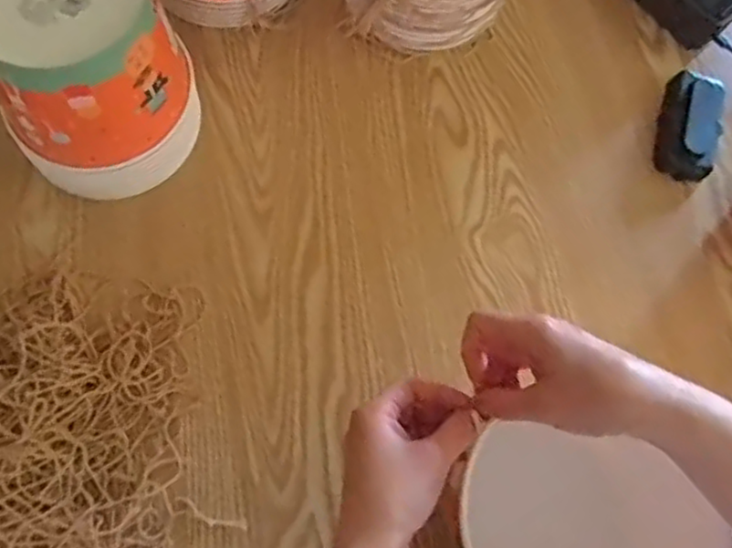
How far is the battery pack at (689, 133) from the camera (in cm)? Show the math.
Opposite edges: (700, 74), (677, 181)
Physical size ≈ 10.3 cm
Size in pixels = sqrt((700 - 677)^2 + (181 - 74)^2) = 109 px
Focal length ≈ 690 px
Depth = focal length * physical size / size in pixels = 690 * 10.3 / 109 = 65.2 cm
